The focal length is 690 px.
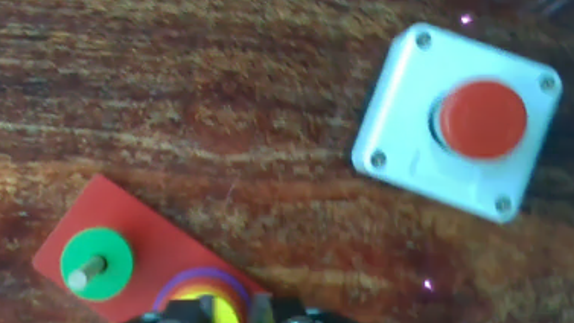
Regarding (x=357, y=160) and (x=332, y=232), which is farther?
(x=332, y=232)

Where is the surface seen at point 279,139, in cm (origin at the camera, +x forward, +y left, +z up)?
(36.5, 0.4, 1.2)

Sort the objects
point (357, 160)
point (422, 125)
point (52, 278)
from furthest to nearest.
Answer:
point (52, 278)
point (357, 160)
point (422, 125)

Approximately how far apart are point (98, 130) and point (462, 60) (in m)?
0.19

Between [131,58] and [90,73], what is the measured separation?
0.02m

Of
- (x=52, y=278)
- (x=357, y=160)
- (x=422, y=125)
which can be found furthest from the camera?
(x=52, y=278)

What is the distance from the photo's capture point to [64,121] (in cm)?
35.8

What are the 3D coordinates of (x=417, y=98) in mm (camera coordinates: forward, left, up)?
(301, -57, 28)

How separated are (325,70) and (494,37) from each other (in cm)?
9.1

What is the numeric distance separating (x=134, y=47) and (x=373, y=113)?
13.2 centimetres

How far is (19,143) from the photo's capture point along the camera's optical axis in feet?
1.17

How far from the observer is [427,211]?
14.60 inches

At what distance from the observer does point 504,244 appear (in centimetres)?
37.4

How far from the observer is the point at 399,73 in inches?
11.95

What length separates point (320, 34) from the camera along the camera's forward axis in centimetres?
36.4

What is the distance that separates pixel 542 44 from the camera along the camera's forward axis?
0.37 metres

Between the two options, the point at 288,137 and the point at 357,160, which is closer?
the point at 357,160

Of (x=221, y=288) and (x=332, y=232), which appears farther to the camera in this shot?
(x=332, y=232)

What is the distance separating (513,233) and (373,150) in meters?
0.12

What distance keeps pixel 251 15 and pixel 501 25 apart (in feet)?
0.44

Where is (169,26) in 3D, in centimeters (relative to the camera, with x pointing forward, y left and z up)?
(36.0, 6.2, 7.2)

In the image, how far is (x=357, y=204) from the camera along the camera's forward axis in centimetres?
36.9

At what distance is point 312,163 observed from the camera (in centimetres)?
36.7
